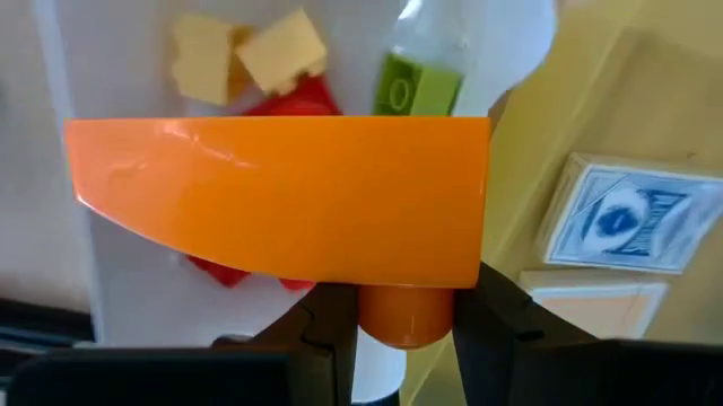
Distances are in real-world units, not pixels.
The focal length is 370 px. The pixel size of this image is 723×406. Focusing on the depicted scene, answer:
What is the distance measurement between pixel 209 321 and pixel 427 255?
0.545ft

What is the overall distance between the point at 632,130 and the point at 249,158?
0.21 m

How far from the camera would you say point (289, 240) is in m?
0.08

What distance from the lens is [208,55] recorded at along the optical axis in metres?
0.14

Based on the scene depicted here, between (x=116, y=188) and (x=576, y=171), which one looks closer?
(x=116, y=188)

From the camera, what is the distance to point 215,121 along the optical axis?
0.261ft

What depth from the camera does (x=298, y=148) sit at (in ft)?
0.25

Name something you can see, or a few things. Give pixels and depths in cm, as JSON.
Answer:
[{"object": "blue-patterned card", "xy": [628, 220], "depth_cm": 20.8}, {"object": "red block", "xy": [296, 106], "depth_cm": 14.8}, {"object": "green block", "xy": [415, 84], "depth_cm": 15.3}]

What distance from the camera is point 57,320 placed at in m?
0.25

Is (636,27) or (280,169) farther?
(636,27)

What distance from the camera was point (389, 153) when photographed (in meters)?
0.07

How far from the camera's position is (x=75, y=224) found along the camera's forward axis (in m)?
0.22

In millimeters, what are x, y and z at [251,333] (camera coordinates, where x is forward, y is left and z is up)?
(200, 62, -70)

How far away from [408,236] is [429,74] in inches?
3.67

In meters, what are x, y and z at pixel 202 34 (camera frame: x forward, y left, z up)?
(0.139, 0.062, 0.066)

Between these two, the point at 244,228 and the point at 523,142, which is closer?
the point at 244,228

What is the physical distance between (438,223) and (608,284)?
21.8 cm

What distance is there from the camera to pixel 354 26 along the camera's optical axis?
17.0 centimetres
